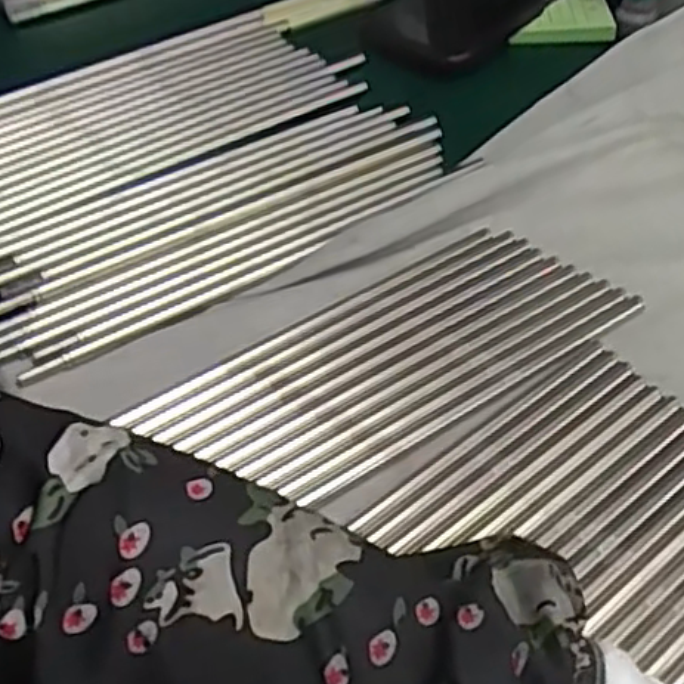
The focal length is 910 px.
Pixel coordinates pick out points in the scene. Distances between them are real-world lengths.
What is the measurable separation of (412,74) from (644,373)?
0.244 metres

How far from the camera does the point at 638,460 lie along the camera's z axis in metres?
0.342

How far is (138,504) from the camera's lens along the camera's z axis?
0.231 meters

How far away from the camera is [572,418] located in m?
0.356

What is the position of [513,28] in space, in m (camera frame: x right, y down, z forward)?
(0.107, -0.191, 0.554)

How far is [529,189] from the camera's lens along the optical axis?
0.449 meters

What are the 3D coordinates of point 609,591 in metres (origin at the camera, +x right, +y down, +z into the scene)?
(0.092, 0.086, 0.301)

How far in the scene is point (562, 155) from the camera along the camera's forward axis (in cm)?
45.9

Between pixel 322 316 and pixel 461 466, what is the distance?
0.094 metres

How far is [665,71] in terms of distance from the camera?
0.513 metres

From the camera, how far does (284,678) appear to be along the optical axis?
219 millimetres

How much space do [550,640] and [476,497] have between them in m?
0.107

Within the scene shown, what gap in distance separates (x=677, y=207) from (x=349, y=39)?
9.06 inches

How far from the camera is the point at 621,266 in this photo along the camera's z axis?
420mm

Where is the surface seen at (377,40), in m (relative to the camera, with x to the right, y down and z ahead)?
(0.024, -0.183, 0.557)

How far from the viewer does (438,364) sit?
1.224 feet

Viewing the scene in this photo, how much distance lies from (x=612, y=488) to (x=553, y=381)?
0.055 m
